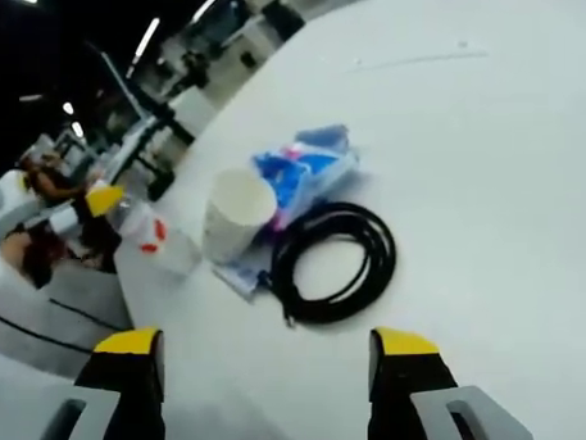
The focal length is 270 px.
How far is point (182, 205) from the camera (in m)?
0.55
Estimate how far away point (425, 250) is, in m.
0.18
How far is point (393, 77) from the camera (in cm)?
33.3
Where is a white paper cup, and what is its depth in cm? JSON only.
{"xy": [240, 208], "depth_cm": 24.0}
